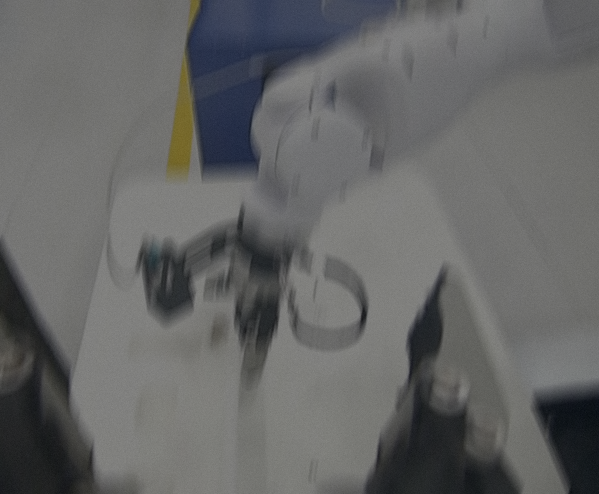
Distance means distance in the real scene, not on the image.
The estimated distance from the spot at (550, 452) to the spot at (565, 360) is 43.6 centimetres.
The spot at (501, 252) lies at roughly 155.2 centimetres from the camera.
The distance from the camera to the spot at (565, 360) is 86.4 centimetres.
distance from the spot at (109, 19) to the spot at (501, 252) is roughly 269.7 centimetres
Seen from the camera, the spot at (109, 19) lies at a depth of 249.5 centimetres.
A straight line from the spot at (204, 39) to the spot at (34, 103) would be 175.6 centimetres long.
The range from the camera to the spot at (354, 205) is 74.4 centimetres.
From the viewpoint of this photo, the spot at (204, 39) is 66.8 centimetres away.
